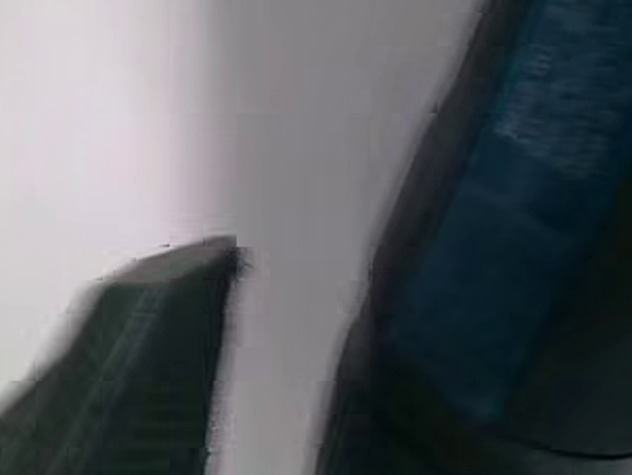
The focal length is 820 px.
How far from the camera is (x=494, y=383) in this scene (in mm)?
83

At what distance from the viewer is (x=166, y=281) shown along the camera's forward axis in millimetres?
85

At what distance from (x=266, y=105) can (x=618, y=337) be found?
6.6 cm

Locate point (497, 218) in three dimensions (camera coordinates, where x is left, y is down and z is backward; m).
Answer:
(-0.018, -0.002, -0.078)

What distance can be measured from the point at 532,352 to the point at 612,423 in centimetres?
1.4

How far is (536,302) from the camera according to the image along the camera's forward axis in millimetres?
78

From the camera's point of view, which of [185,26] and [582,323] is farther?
[185,26]

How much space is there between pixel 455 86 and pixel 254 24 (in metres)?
0.046

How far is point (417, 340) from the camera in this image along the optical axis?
8.7 centimetres

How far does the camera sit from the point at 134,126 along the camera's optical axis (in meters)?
0.137

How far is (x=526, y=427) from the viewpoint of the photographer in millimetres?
84

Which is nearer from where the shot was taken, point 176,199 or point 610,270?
point 610,270

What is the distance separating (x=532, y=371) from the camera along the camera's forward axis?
0.081m

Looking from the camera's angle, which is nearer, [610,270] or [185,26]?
[610,270]

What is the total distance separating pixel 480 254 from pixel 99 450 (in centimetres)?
3.8

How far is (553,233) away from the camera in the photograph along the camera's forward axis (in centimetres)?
7.5

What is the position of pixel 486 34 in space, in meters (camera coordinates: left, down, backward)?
(-0.017, -0.020, -0.079)

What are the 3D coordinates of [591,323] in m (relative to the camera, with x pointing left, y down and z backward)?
(-0.027, 0.008, -0.077)

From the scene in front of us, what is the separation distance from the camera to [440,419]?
0.088 m

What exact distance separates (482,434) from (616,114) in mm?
37
